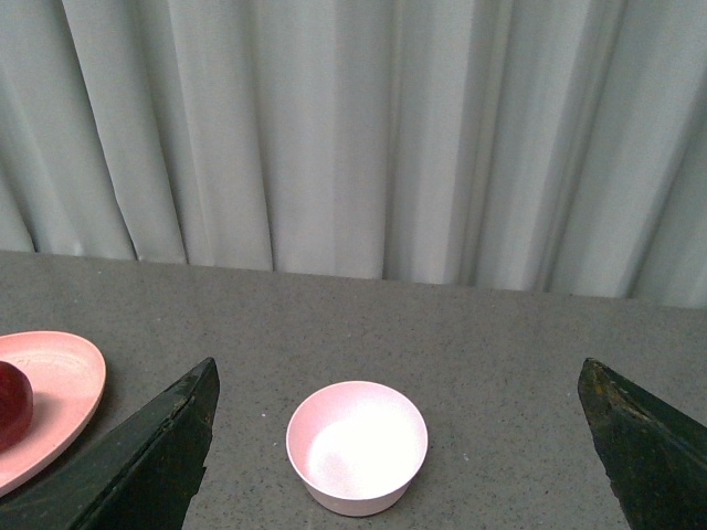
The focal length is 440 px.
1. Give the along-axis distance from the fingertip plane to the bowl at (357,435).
Approximately 21.3 centimeters.
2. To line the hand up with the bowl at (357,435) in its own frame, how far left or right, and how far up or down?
Left by 0.6 centimeters and down by 28.3 centimeters.
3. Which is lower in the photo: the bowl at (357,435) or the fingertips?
The bowl at (357,435).
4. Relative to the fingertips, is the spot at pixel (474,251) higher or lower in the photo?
Higher.
